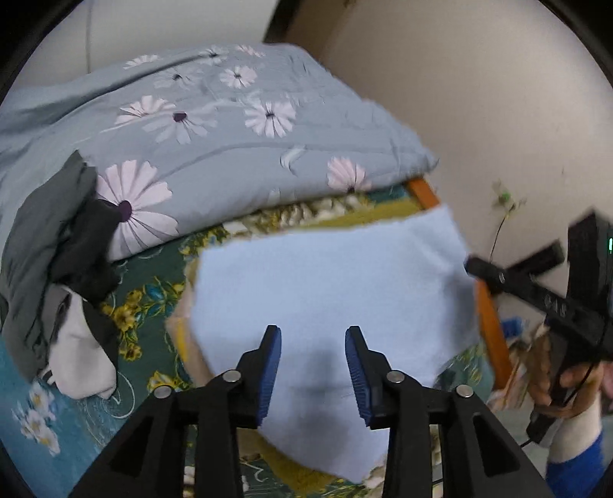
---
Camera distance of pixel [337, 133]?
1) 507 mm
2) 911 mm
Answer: 1) 507 mm
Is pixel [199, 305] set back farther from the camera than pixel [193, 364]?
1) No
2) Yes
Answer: 1) No
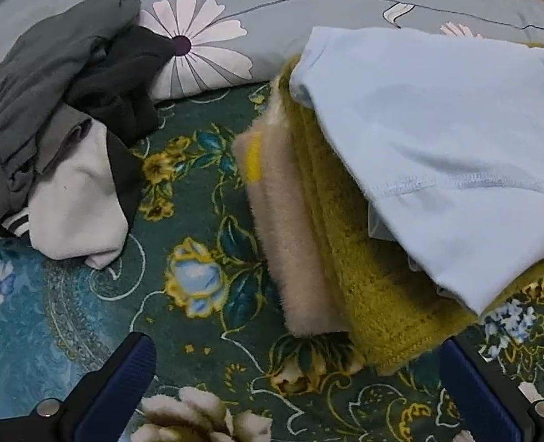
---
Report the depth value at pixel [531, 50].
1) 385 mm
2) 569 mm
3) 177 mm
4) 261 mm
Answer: 3) 177 mm
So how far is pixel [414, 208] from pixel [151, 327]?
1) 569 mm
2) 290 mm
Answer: 2) 290 mm
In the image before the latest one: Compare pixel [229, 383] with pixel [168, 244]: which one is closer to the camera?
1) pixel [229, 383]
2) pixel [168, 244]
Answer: 1) pixel [229, 383]
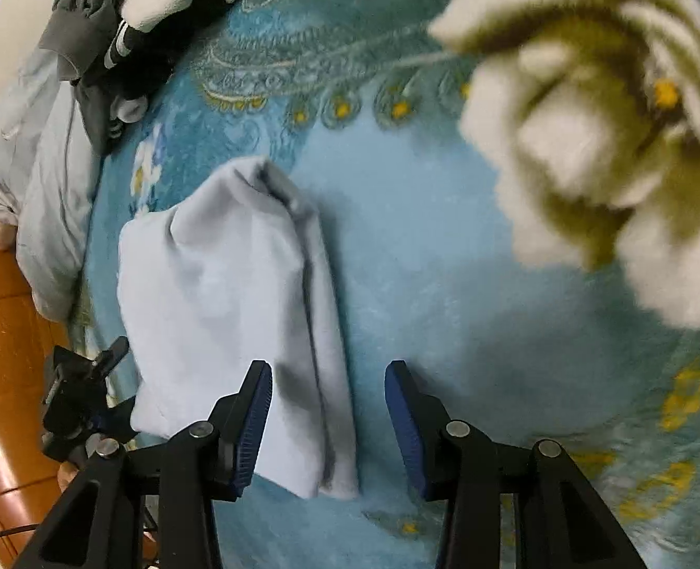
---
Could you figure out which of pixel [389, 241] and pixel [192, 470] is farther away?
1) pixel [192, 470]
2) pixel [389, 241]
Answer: 2) pixel [389, 241]
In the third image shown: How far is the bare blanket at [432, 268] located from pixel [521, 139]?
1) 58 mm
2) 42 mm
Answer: 1) 58 mm
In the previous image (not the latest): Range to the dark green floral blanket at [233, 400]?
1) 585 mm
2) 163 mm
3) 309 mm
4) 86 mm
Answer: 3) 309 mm
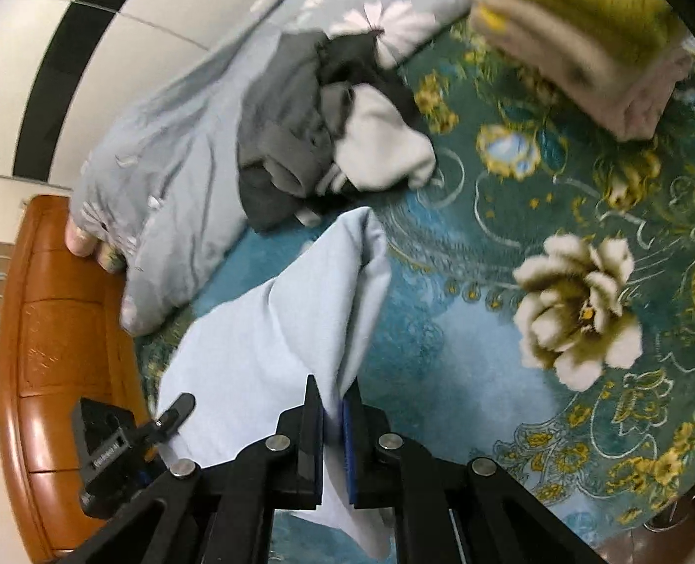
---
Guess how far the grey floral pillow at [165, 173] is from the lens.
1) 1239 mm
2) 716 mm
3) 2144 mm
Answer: 2) 716 mm
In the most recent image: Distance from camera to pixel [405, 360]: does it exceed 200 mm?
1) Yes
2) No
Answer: 1) Yes
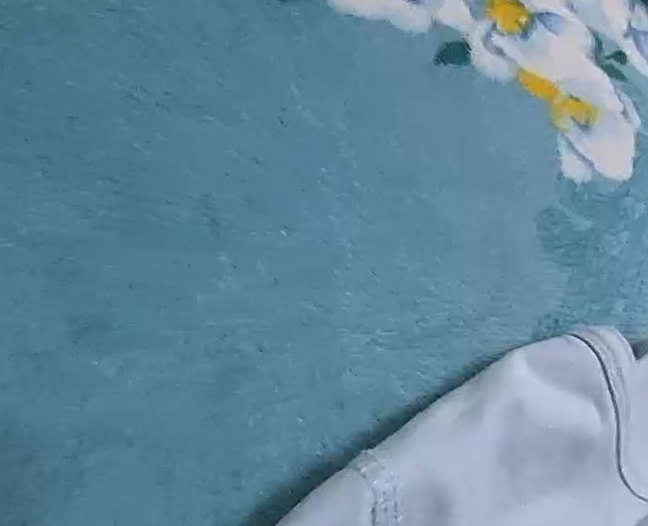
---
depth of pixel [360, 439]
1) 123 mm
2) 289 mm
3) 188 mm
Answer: 1) 123 mm
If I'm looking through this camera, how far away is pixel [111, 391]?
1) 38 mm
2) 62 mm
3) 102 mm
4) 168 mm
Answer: 3) 102 mm
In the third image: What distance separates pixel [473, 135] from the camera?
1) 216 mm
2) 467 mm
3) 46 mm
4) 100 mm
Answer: 4) 100 mm
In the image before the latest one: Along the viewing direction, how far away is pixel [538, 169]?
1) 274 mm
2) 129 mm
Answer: 1) 274 mm
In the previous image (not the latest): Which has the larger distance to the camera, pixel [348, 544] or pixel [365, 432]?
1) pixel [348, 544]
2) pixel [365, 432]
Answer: 1) pixel [348, 544]
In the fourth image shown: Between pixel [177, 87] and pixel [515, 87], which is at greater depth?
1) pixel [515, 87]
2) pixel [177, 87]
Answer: 2) pixel [177, 87]
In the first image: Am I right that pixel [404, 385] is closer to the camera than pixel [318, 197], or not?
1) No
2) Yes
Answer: 2) Yes
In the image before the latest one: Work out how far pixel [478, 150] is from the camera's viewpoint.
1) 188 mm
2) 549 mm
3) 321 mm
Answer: 3) 321 mm
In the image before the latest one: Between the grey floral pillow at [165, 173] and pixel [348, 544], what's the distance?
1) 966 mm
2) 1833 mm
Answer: 1) 966 mm
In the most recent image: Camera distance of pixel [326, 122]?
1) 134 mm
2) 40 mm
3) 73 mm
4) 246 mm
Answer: 1) 134 mm
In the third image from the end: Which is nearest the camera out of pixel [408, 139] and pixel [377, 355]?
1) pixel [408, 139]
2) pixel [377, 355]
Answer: 1) pixel [408, 139]
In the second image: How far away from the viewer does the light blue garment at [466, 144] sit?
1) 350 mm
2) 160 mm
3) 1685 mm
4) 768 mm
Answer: 2) 160 mm
